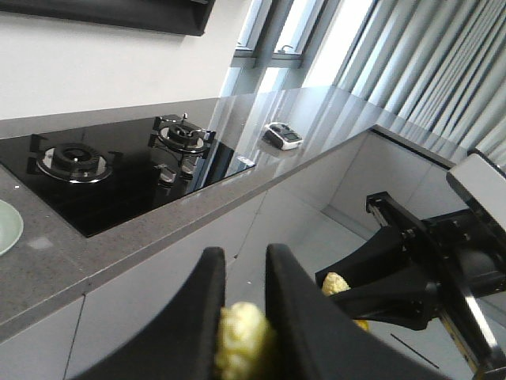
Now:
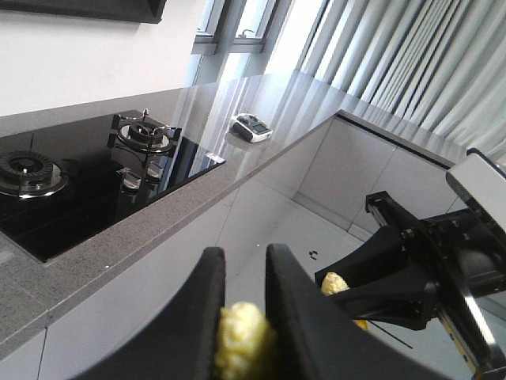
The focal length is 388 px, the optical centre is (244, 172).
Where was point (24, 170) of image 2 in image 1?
[75, 159]
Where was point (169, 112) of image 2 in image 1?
[206, 118]
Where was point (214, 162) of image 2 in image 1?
[245, 165]
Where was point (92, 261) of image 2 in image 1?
[128, 240]
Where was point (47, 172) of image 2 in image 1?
[95, 163]
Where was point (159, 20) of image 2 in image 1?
[202, 32]
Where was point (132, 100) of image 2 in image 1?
[172, 106]
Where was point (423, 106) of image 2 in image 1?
[462, 125]
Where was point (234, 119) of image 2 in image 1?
[267, 127]
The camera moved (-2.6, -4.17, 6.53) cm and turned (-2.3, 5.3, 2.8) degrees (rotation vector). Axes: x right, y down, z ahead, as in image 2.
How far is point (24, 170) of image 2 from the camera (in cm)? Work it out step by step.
In image 1: (75, 159)
Lens distortion: small
Without the rotation = (75, 159) rotated by (2.3, -5.3, -2.8) degrees = (29, 152)
Disparity in y = 152 - 170 = -18 px
Pixels from centre = 152 - 172 = -20 px
Depth = (focal length × move down - pixels from centre × move ahead) / disparity = (388 × (-4.17) - (-20) × 6.53) / (-18) = (-1617.96 - (-130.6)) / (-18) = -1487.36 / (-18) = 82.6 cm
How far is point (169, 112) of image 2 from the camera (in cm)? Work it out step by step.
In image 1: (206, 118)
Lens distortion: small
Without the rotation = (206, 118) rotated by (2.3, -5.3, -2.8) degrees = (166, 104)
Disparity in y = 104 - 112 = -8 px, too small to triangulate
Estimated depth ≈ 149.9 cm
